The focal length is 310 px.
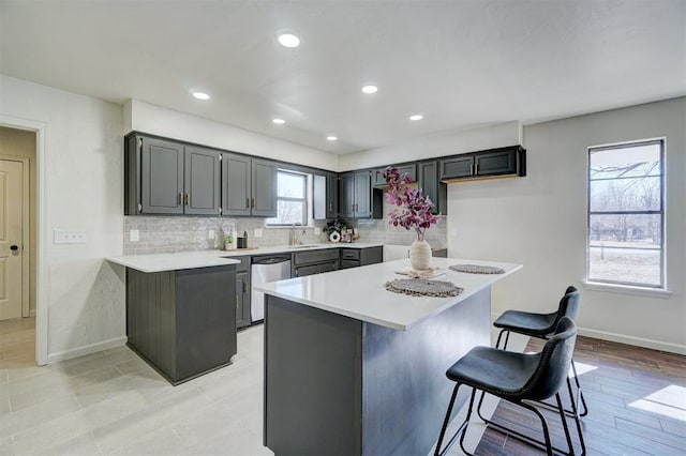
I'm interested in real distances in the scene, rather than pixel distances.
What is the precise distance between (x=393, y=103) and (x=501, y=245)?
2372 millimetres

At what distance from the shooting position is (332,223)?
227 inches

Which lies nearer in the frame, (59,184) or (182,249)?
(59,184)

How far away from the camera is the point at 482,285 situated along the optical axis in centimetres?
185

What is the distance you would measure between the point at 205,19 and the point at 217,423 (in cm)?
254

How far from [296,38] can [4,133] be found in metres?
4.60

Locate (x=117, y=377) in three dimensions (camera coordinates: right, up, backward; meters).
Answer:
(-1.87, -1.24, -2.60)

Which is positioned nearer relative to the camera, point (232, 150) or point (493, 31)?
point (493, 31)

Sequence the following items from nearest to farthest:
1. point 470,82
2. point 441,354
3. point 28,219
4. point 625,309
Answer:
1. point 441,354
2. point 470,82
3. point 625,309
4. point 28,219

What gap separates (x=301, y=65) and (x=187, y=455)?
2693mm

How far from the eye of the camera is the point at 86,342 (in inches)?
122

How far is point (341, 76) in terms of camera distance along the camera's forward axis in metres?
2.64

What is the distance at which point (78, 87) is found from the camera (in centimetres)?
291

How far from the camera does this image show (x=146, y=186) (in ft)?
10.5

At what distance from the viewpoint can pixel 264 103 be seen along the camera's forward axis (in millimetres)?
3234

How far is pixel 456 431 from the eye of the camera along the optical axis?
188 centimetres

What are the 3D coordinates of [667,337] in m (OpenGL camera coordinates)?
(3.30, -1.12, -3.20)

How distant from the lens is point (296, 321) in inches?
61.6

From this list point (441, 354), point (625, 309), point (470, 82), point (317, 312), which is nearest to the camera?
point (317, 312)

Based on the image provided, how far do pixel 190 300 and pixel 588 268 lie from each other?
4240mm

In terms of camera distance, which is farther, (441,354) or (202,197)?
(202,197)

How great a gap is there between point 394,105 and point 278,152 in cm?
195

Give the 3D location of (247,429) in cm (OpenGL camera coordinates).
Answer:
(-60, -126, -196)
